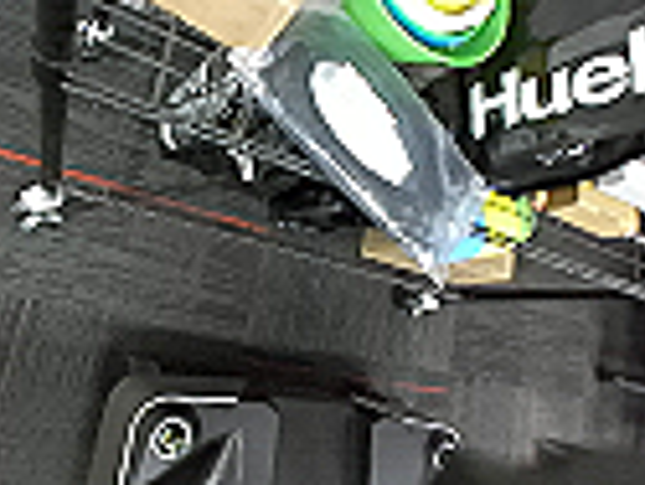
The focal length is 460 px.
As far as I can tell, the surface at 337,358 is 111.4 centimetres from the camera.
As far as I can tell, the surface at 317,239 is 111.5 centimetres from the camera.
As far as I can tell, the surface at 152,250 is 91.1 centimetres from the camera.
As far as I can tell, the surface at 374,208 is 44.9 centimetres from the camera.
